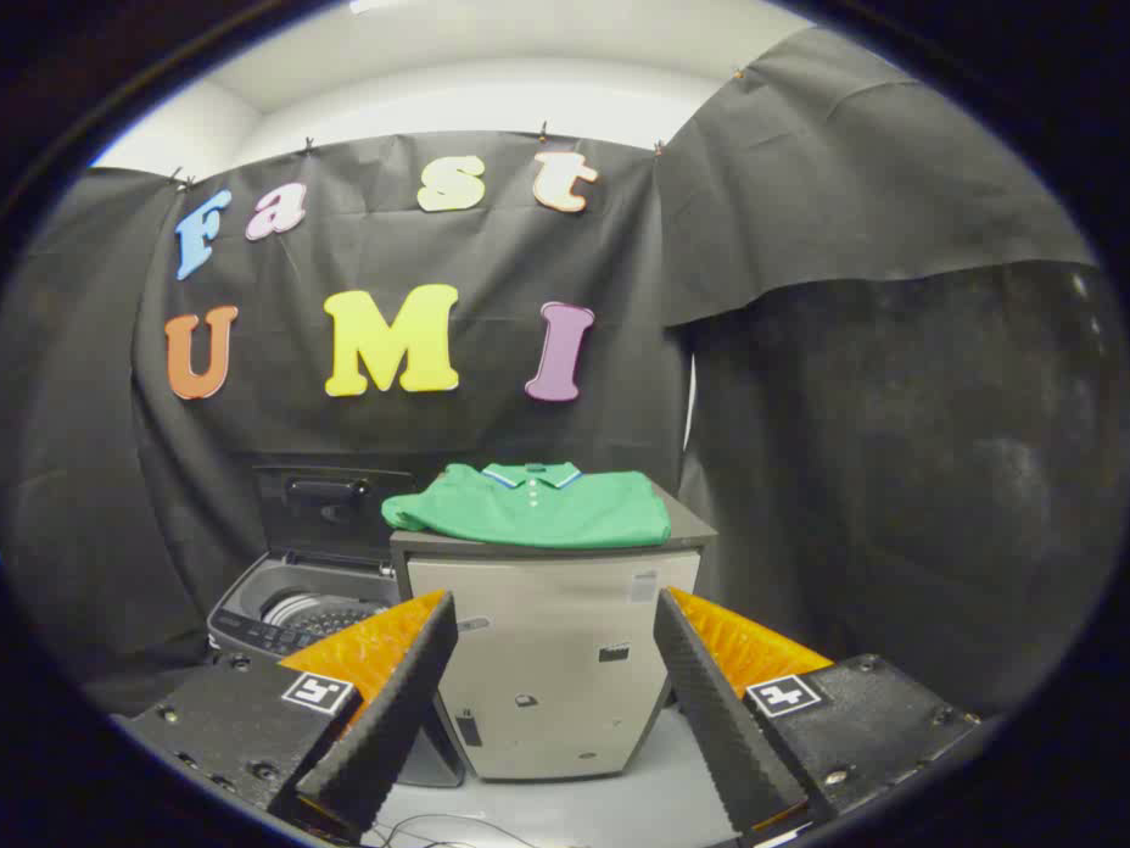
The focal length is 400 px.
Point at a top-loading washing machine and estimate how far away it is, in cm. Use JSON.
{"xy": [292, 611], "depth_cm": 55.9}
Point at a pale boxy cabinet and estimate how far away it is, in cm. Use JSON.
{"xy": [554, 658], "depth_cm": 48.6}
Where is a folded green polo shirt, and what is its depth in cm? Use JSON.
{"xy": [536, 508], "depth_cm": 51.4}
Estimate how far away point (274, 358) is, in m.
0.847
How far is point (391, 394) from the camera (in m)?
0.941
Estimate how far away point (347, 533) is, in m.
0.667
